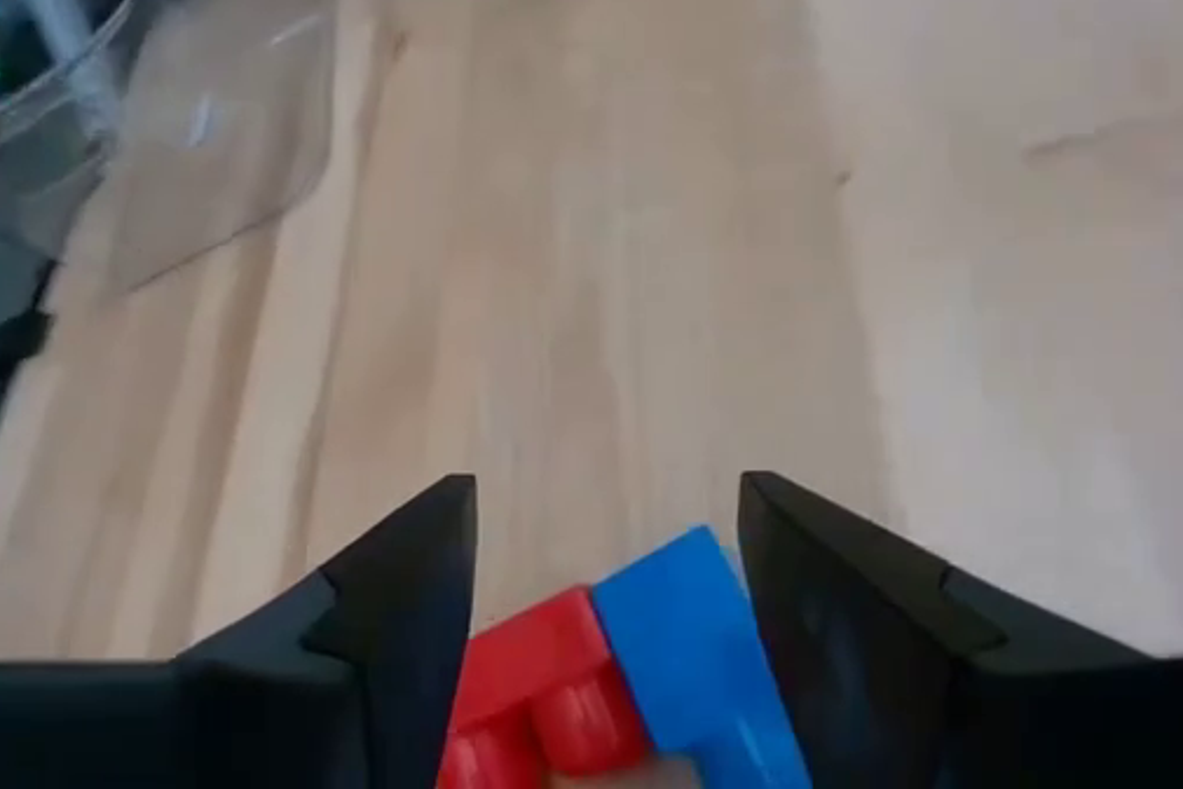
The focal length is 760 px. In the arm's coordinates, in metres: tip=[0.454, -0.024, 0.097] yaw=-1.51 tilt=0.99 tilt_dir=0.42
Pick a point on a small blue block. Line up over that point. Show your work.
Small blue block: at (668, 602)
Spot straight below the gripper: (734, 601)
Gap right in the picture ≈ -0.014 m
Gap up in the picture ≈ 0.002 m
Picture right, in the arm's axes = (cos(yaw), sin(yaw)) = (cos(-1.51), sin(-1.51)) = (0.061, -0.998)
Picture up, in the arm's axes = (-sin(yaw), cos(yaw)) = (0.998, 0.061)
Move = gap right * picture right + gap up * picture up = -0.014 * (0.061, -0.998) + 0.002 * (0.998, 0.061) = (0.001, 0.014) m
Goal = tip + move = (0.454, -0.024) + (0.001, 0.014) = (0.455, -0.010) m
Length of the move = sqrt(0.001^2 + 0.014^2) = 0.014 m
Lined up already (within 0.02 m)? 0.014 < 0.02, so yes
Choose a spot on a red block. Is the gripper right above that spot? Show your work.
Red block: at (544, 708)
Spot straight below the gripper: (734, 601)
Gap right in the picture ≈ -0.048 m
Gap up in the picture ≈ -0.017 m
Picture right, in the arm's axes = (cos(yaw), sin(yaw)) = (cos(-1.51), sin(-1.51)) = (0.061, -0.998)
Picture up, in the arm's axes = (-sin(yaw), cos(yaw)) = (0.998, 0.061)
Move = gap right * picture right + gap up * picture up = -0.048 * (0.061, -0.998) + (-0.017) * (0.998, 0.061) = (-0.020, 0.047) m
Goal = tip + move = (0.454, -0.024) + (-0.020, 0.047) = (0.434, 0.023) m
Length of the move = sqrt((-0.020)^2 + 0.047^2) = 0.051 m
Lined up (within 0.02 m)? 0.051 >= 0.02, so no
